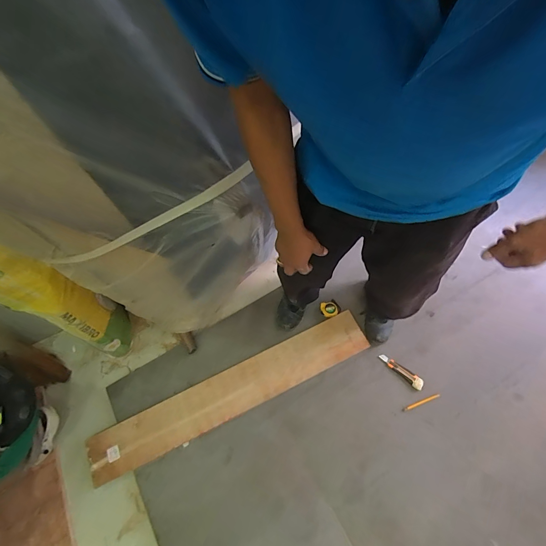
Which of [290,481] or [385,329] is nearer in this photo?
[290,481]

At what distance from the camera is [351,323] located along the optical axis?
1.285m

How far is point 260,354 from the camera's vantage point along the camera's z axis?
126.6 centimetres

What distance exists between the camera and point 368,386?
1199mm

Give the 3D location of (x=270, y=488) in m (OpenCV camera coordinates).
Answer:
(-0.007, 0.724, 1.041)

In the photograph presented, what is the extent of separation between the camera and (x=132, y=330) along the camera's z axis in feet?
4.296

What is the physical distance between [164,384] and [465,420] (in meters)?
1.122

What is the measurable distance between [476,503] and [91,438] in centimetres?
136.2

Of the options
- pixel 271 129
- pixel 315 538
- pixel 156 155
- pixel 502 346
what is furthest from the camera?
pixel 502 346

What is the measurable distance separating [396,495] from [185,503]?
708mm

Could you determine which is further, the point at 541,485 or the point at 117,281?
the point at 541,485

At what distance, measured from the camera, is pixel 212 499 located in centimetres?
104.1

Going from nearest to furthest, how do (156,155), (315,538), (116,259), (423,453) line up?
(156,155)
(116,259)
(315,538)
(423,453)

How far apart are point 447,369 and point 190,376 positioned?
1.006 meters

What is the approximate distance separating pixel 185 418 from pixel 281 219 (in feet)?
3.082

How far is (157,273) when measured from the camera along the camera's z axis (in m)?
0.852

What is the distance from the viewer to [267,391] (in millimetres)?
1188

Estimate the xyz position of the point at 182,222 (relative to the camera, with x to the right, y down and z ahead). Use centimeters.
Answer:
(-21.0, -11.7, 72.1)

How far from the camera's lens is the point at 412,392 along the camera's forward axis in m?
1.176

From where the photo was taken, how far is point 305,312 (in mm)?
1325

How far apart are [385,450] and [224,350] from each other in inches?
27.74

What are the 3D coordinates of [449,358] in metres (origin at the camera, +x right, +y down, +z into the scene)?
(0.698, 0.339, 1.226)
